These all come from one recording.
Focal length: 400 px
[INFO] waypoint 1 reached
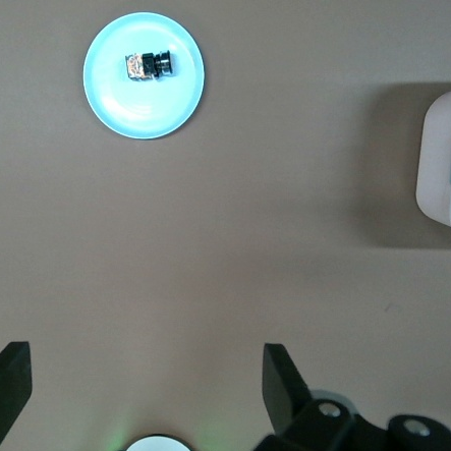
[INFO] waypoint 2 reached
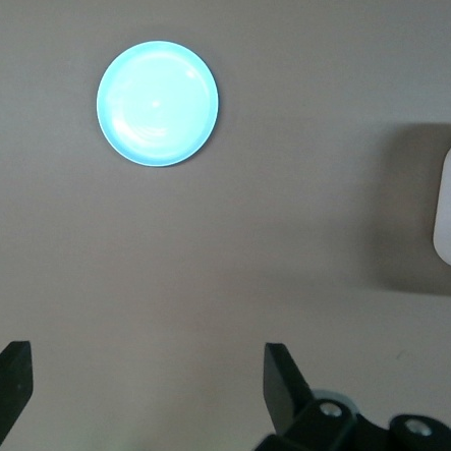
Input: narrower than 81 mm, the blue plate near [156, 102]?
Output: no
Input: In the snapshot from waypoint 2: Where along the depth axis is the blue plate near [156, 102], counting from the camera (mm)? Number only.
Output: 606
